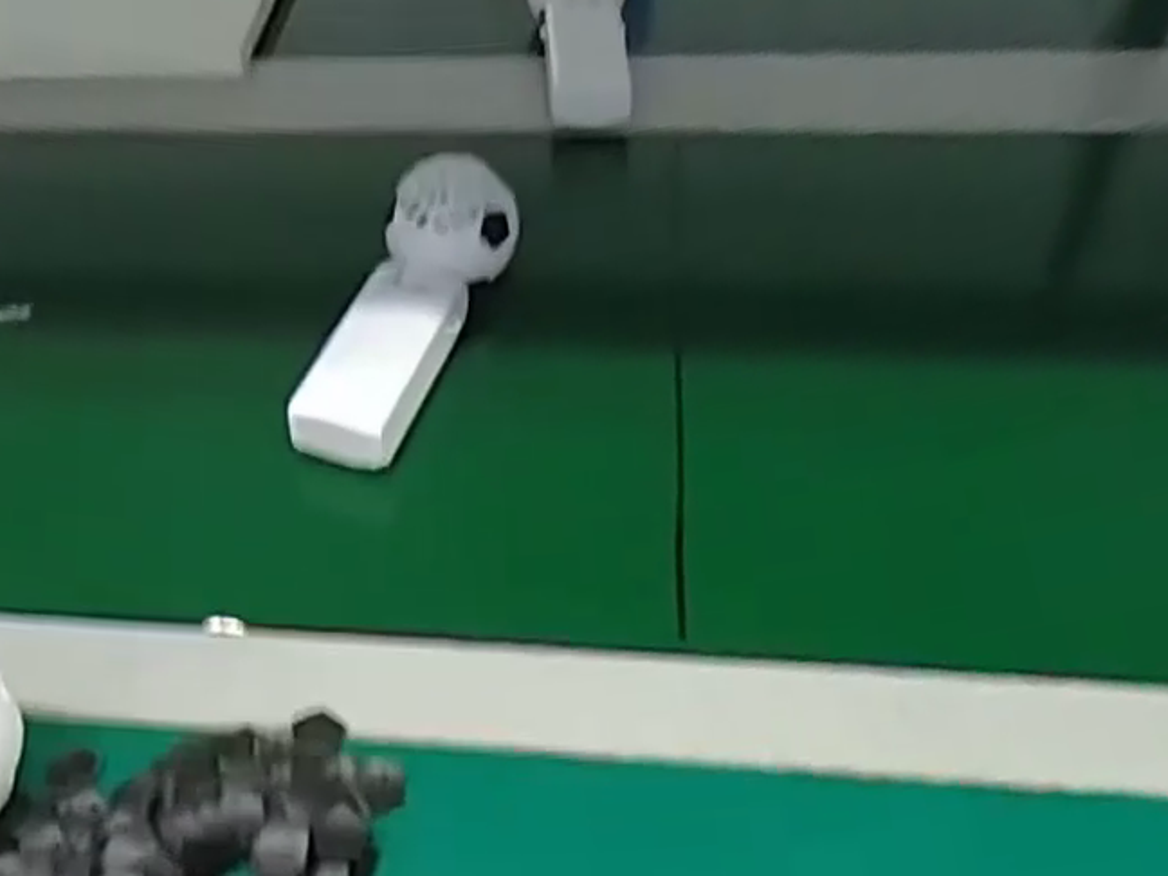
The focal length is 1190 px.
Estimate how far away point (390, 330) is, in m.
0.52
